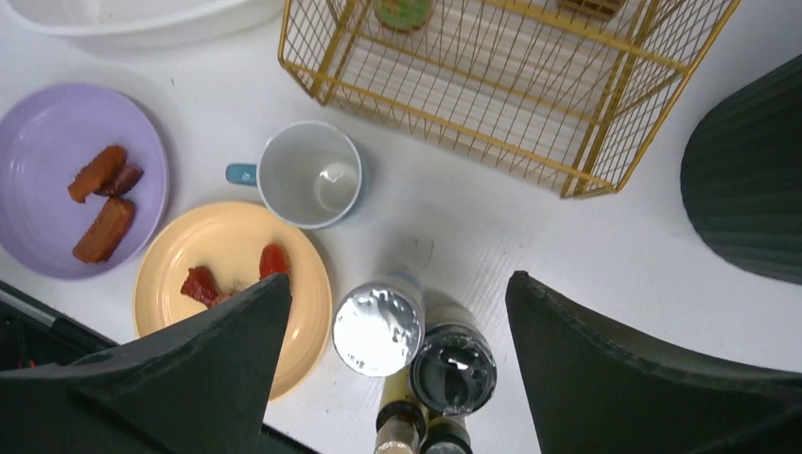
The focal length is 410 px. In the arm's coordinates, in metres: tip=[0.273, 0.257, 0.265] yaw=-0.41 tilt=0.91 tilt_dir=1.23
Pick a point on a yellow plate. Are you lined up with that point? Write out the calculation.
Yellow plate: at (218, 236)
Going straight down, the gripper lands at: (425, 254)
Offset right in the picture ≈ -0.206 m
Offset up in the picture ≈ 0.018 m
Picture right, in the arm's axes = (cos(yaw), sin(yaw)) = (cos(-0.41), sin(-0.41)) = (0.917, -0.399)
Picture up, in the arm's axes = (-sin(yaw), cos(yaw)) = (0.399, 0.917)
Move = offset right × picture right + offset up × picture up = -0.206 × (0.917, -0.399) + 0.018 × (0.399, 0.917) = (-0.182, 0.099) m
Target = tip + move = (0.273, 0.257) + (-0.182, 0.099) = (0.091, 0.356) m
Length of the move = √((-0.182)² + 0.099²) = 0.207 m
Lined up (within 0.02 m)? 0.207 ≥ 0.02, so no
